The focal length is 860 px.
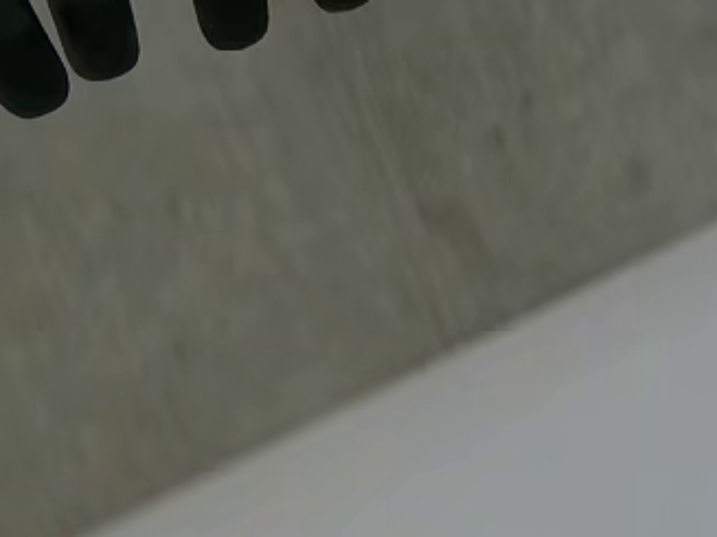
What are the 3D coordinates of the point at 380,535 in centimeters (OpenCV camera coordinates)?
(1.2, 14.4, 45.5)

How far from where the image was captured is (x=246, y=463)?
646mm

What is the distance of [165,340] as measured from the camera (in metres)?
0.642

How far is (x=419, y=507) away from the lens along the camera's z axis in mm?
470

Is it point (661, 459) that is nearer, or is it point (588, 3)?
point (661, 459)

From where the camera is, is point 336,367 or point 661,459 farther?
point 336,367

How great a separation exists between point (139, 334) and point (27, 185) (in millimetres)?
132

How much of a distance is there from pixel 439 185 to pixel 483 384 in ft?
0.581

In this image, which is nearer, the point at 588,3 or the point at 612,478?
the point at 612,478

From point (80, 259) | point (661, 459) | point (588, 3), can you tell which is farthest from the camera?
point (588, 3)

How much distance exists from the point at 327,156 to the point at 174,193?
4.80 inches

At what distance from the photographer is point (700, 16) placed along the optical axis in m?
0.772

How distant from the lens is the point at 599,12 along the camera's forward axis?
741 mm

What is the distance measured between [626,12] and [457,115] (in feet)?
0.603

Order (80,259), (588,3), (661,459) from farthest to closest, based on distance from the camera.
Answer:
(588,3)
(80,259)
(661,459)

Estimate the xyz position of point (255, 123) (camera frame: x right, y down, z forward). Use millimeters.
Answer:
(-78, -109, 657)

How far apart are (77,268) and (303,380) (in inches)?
7.47

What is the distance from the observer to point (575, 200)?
74.2 cm

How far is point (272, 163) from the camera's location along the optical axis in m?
0.662

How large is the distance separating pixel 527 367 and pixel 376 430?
0.385 feet

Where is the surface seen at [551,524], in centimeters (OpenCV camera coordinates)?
(9.1, 12.1, 40.0)

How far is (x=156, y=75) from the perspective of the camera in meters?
0.634

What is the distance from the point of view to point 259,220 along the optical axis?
661mm
